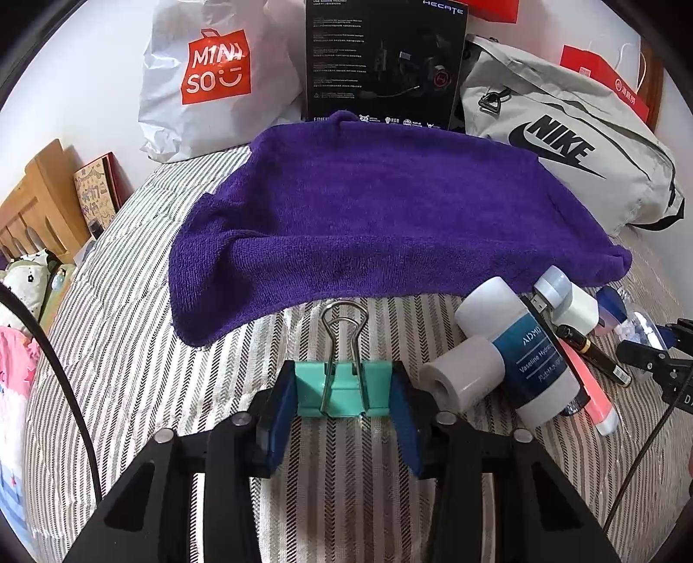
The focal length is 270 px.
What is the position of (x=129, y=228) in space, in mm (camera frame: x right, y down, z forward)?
(-221, -74, 201)

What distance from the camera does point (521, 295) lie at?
0.154 meters

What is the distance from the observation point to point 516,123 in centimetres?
23.9

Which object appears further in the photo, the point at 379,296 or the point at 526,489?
the point at 379,296

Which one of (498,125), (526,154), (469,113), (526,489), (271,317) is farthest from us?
(469,113)

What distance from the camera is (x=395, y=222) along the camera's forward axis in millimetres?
186

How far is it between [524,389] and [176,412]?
0.169 meters

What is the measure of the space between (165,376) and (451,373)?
146 millimetres

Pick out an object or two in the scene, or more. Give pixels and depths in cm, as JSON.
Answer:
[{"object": "striped bed", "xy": [130, 347], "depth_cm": 12.7}, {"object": "lotion tube", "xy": [515, 360], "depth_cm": 10.0}, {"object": "purple towel", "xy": [381, 217], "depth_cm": 18.9}, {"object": "teal binder clip", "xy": [343, 389], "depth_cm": 10.8}]

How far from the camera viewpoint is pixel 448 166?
9.89 inches

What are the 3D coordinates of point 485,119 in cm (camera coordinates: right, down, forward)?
(20.3, -25.8, 27.3)

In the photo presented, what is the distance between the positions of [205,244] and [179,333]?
0.047 meters

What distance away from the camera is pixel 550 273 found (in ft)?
0.436

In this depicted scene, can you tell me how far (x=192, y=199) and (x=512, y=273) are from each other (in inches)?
10.98

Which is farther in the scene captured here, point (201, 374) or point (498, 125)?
point (498, 125)

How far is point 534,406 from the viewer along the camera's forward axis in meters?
0.090

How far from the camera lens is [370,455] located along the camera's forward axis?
101 millimetres

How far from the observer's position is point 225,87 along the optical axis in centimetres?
20.2
